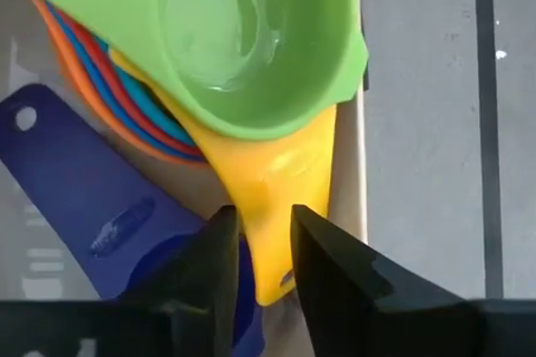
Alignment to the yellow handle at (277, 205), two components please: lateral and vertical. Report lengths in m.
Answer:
right 0.003 m; up 0.002 m
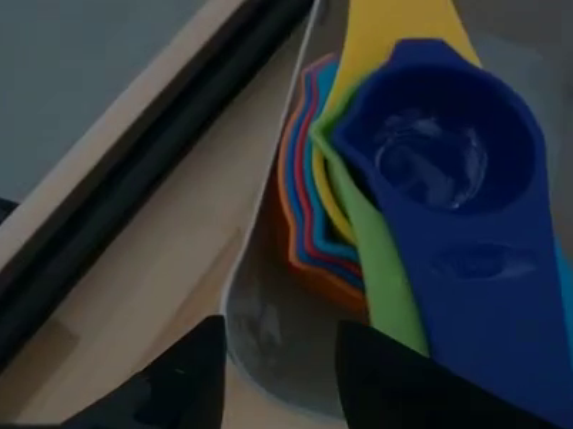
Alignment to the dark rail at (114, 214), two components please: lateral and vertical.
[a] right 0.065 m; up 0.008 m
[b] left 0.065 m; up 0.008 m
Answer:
b
